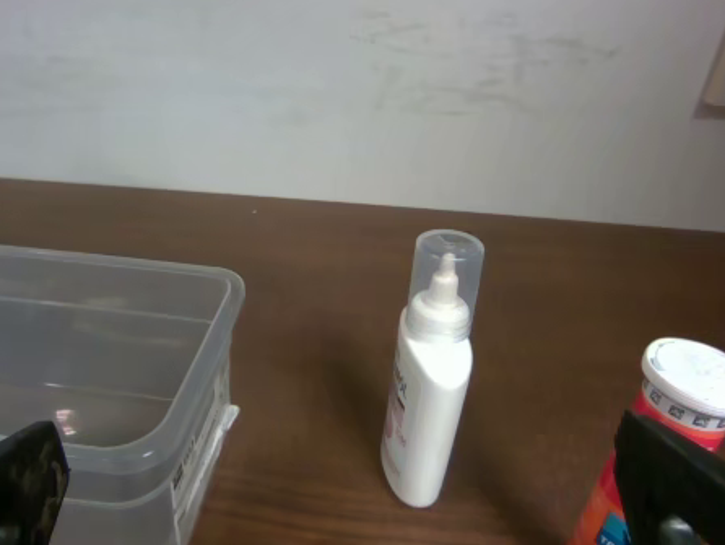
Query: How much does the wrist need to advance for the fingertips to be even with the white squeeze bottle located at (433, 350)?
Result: 0.126 m
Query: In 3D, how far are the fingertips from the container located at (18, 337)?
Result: 0.295 m
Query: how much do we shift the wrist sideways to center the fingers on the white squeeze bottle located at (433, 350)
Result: Right 0.050 m
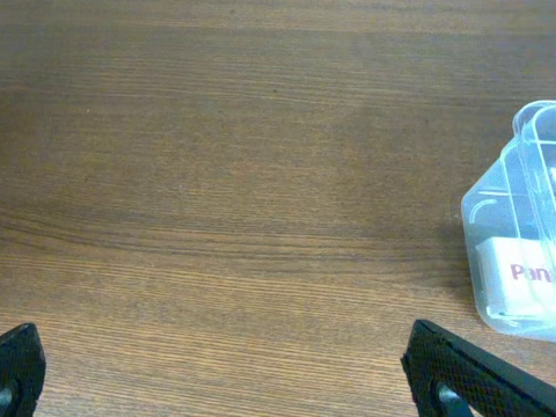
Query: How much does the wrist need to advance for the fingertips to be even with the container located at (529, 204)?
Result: 0.119 m
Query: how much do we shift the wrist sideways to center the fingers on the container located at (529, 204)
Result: Right 0.171 m
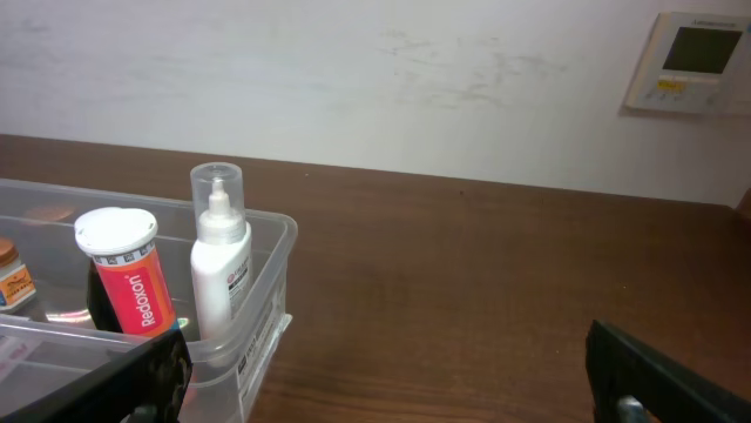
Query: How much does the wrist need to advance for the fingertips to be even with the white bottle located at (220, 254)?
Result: 0.132 m
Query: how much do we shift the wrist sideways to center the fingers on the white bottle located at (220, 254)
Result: Left 0.096 m
